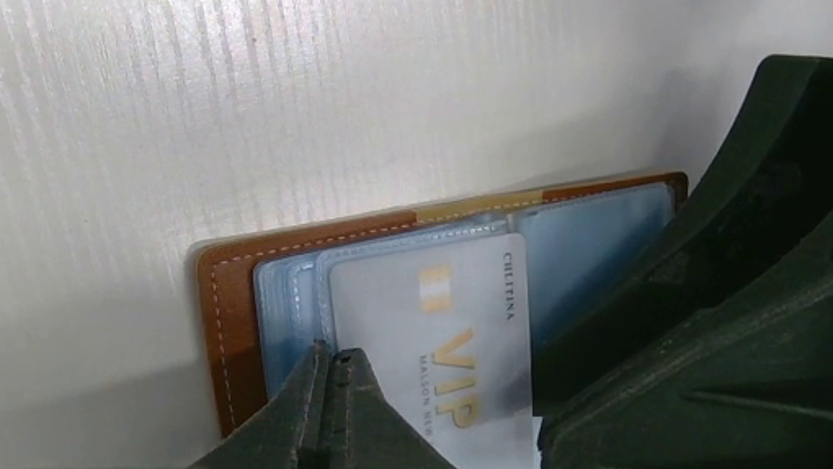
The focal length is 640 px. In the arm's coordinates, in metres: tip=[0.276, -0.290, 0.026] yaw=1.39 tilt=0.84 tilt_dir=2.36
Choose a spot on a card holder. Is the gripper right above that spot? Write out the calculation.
Card holder: at (236, 335)
Where the gripper would land: (315, 348)
Gap right in the image ≈ -0.022 m
Gap up in the image ≈ 0.007 m
Image right, in the arm's axes = (cos(yaw), sin(yaw)) = (cos(1.39), sin(1.39)) = (0.180, 0.984)
Image up, in the arm's axes = (-sin(yaw), cos(yaw)) = (-0.984, 0.180)
Move = gap right * image right + gap up * image up = -0.022 * (0.180, 0.984) + 0.007 * (-0.984, 0.180) = (-0.011, -0.020) m
New position = tip + move = (0.276, -0.290) + (-0.011, -0.020) = (0.265, -0.310) m
Distance to move = sqrt((-0.011)^2 + (-0.020)^2) = 0.023 m
Lined up (within 0.02 m)? 0.023 >= 0.02, so no
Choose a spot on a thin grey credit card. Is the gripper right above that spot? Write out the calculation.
Thin grey credit card: at (435, 314)
Where the gripper would land: (315, 348)
Gap right in the image ≈ 0.027 m
Gap up in the image ≈ 0.007 m
Image right, in the arm's axes = (cos(yaw), sin(yaw)) = (cos(1.39), sin(1.39)) = (0.180, 0.984)
Image up, in the arm's axes = (-sin(yaw), cos(yaw)) = (-0.984, 0.180)
Move = gap right * image right + gap up * image up = 0.027 * (0.180, 0.984) + 0.007 * (-0.984, 0.180) = (-0.002, 0.028) m
New position = tip + move = (0.276, -0.290) + (-0.002, 0.028) = (0.274, -0.262) m
Distance to move = sqrt((-0.002)^2 + 0.028^2) = 0.028 m
Lined up (within 0.02 m)? 0.028 >= 0.02, so no
